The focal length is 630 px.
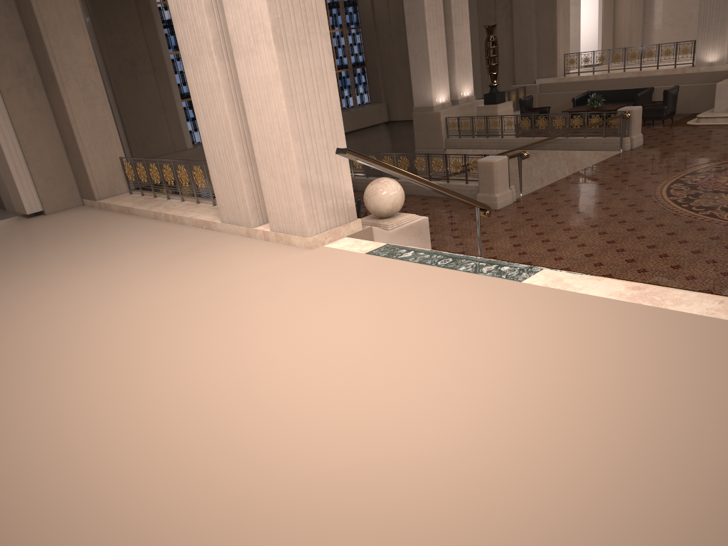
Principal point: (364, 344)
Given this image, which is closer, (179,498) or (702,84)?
(179,498)

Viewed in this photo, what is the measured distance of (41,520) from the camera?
3049 mm

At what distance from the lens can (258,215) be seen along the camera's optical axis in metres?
7.27

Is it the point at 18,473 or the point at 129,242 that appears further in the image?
the point at 129,242

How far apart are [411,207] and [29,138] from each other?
257 inches

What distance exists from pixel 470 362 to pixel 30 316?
434 centimetres

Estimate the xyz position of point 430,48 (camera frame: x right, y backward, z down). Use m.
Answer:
(1.69, -15.94, -7.54)

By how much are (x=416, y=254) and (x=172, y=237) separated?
11.9 ft

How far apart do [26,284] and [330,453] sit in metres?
5.31

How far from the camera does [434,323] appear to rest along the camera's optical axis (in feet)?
14.7

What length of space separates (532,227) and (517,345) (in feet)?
19.3

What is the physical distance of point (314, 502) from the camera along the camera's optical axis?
2.88 metres

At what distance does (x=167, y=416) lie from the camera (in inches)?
150

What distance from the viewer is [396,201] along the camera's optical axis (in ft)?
24.6

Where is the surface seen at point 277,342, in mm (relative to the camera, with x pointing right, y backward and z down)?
(-629, -4559, -19)

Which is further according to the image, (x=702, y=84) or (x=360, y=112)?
(x=360, y=112)

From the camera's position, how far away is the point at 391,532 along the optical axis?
2.64 m

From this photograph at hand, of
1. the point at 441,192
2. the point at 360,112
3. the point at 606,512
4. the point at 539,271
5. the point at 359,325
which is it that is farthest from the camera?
the point at 360,112

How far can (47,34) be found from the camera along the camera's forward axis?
9.48 metres

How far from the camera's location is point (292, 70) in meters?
5.95

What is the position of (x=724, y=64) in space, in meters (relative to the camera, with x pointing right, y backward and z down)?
(8.90, -15.45, -6.92)

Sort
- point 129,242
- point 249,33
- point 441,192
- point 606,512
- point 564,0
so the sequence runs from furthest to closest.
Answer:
point 564,0 → point 129,242 → point 441,192 → point 249,33 → point 606,512

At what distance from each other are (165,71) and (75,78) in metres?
9.19
